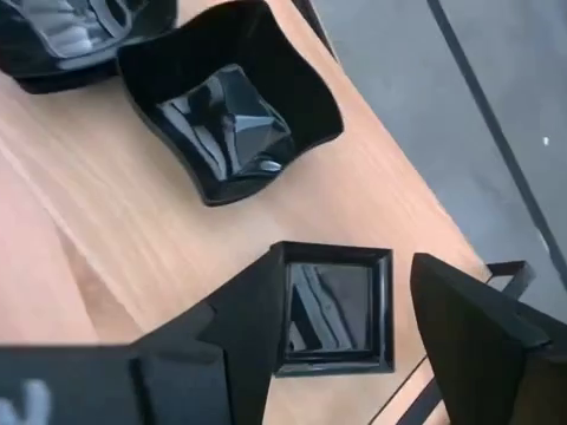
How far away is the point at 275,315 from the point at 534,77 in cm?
226.2

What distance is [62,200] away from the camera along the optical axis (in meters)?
0.197

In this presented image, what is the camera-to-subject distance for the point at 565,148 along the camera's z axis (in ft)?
5.876

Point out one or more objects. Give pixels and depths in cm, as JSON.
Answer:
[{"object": "wavy-edged square plate", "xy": [230, 112], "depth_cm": 20.8}, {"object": "leaf-like plate", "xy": [47, 28], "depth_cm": 18.0}]

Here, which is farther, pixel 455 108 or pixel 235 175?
pixel 455 108

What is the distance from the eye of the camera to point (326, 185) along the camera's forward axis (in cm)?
24.0

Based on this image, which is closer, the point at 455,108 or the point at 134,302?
the point at 134,302

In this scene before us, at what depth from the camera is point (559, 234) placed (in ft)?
5.447

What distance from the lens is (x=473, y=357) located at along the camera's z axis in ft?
0.233

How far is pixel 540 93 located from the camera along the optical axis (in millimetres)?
1821

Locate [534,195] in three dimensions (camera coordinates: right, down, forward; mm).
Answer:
(1144, -78, 1666)

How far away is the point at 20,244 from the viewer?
1.041 feet

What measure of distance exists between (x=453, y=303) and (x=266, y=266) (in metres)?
0.043

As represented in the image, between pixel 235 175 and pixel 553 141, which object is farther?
pixel 553 141

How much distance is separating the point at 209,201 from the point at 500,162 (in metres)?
1.787

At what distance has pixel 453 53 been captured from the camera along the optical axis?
67.04 inches

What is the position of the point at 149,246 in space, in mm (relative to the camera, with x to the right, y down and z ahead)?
(-68, 17, 203)

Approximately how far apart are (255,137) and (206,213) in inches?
1.94
